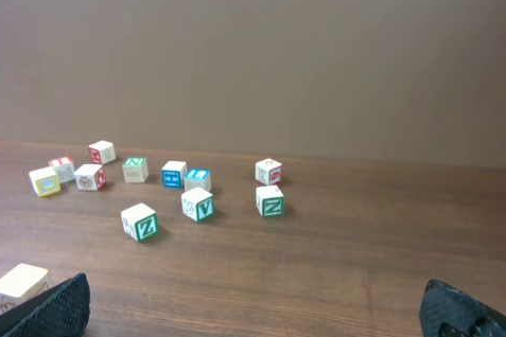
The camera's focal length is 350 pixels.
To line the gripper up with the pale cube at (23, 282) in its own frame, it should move 19 centimetres left and 13 centimetres down.
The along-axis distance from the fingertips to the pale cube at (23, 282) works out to 14 centimetres.
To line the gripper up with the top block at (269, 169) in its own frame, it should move 2 centimetres right and 14 centimetres down.
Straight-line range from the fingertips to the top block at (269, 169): 43 centimetres.
